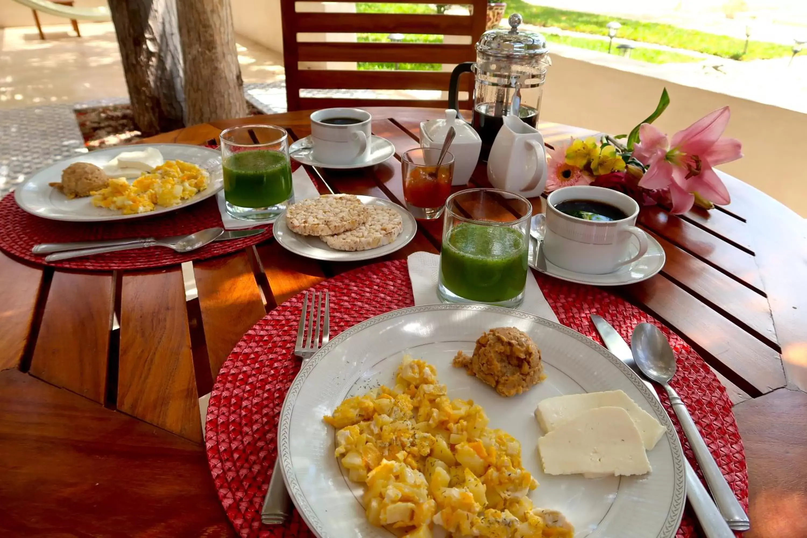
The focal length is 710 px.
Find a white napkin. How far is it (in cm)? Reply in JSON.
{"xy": [429, 286], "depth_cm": 63.2}
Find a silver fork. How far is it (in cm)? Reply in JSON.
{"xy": [303, 351], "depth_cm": 54.4}
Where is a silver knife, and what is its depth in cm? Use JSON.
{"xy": [127, 241], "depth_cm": 67.8}
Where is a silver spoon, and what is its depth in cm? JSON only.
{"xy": [662, 373], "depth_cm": 53.4}
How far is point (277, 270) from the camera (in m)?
0.660
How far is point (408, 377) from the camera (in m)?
0.515
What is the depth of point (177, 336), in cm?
56.9
